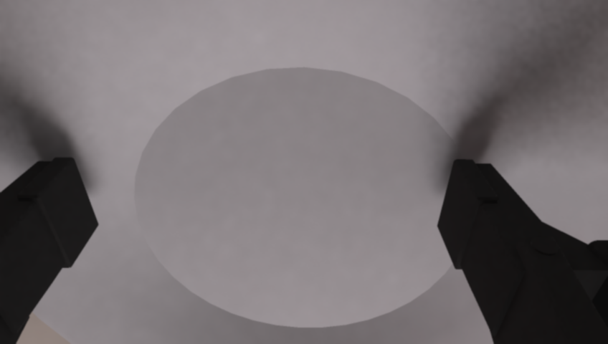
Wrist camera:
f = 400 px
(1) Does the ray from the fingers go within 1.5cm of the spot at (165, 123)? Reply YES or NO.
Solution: NO.
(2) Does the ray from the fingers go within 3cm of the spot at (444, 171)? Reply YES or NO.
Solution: NO.
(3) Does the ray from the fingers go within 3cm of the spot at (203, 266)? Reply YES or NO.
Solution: NO.
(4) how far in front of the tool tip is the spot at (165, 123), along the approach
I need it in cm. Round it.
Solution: 1cm.
